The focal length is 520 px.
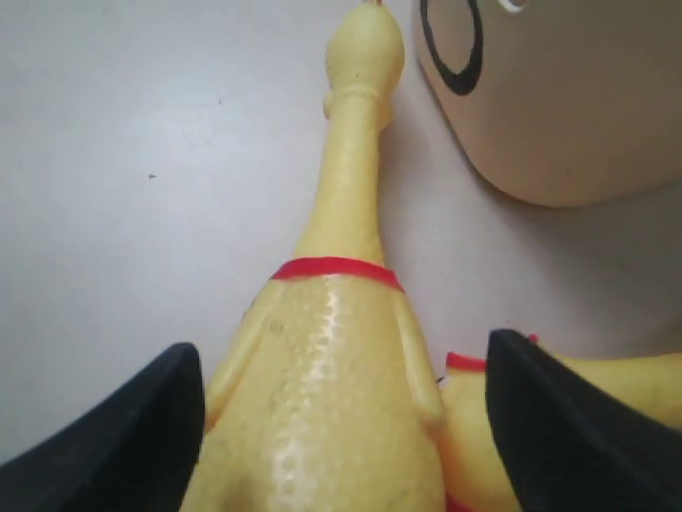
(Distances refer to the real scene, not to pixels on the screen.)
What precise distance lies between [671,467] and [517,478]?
0.044m

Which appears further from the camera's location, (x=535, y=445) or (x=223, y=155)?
(x=223, y=155)

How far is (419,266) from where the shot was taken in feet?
0.791

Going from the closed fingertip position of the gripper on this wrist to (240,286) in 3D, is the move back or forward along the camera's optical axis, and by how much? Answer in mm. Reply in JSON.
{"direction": "forward", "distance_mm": 116}

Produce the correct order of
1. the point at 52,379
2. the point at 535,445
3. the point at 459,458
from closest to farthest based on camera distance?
the point at 535,445, the point at 459,458, the point at 52,379

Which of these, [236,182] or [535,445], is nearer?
[535,445]

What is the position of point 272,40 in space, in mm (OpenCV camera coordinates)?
(-39, -112, 304)

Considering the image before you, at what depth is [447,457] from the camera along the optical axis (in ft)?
0.543

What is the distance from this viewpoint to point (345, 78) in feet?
0.730

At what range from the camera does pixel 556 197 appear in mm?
233

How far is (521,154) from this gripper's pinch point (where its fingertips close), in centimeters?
13.5

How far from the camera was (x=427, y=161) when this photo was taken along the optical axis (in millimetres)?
267

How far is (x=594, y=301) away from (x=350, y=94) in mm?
141

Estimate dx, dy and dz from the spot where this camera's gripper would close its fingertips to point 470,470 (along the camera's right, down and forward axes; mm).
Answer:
(38, 39, 42)

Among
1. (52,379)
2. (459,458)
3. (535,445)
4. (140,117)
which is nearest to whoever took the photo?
(535,445)

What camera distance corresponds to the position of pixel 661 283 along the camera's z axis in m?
0.239

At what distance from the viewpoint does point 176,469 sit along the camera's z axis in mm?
102

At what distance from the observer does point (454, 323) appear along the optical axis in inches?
9.03

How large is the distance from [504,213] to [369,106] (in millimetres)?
88

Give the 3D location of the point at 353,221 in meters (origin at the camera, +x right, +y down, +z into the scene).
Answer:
(0.005, -0.005, 0.185)

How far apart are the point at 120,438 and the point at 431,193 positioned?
0.201 metres

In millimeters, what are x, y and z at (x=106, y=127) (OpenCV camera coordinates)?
(-122, -56, 276)

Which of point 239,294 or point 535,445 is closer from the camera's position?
point 535,445

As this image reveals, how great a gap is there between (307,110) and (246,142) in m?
0.037

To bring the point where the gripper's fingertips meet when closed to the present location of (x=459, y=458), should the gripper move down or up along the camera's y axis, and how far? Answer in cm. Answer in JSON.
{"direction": "down", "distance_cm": 3.5}

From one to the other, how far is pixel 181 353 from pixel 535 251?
0.609ft

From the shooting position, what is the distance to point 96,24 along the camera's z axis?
12.16 inches
